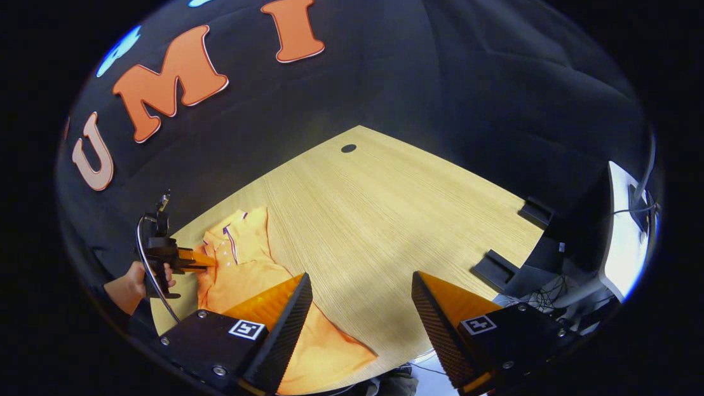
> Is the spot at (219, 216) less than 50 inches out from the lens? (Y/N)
Y
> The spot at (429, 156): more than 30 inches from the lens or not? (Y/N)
N
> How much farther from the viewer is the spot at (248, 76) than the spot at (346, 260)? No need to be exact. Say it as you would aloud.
Three inches
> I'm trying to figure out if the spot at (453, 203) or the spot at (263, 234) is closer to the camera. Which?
The spot at (453, 203)
